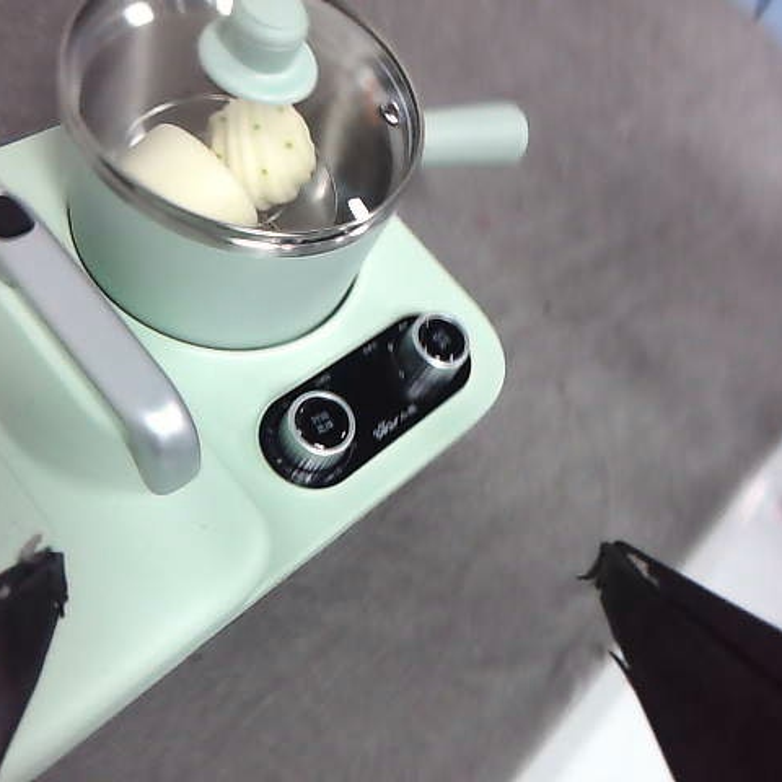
### Teleop check — nudging the hand 0.096 m forward, would it still be short of the lid knob at 253,49? (Y/N)
Y

### what correction lines the end effector up with the lid knob at 253,49? horizontal and vertical
(in meters)
0.032 m left; 0.094 m up

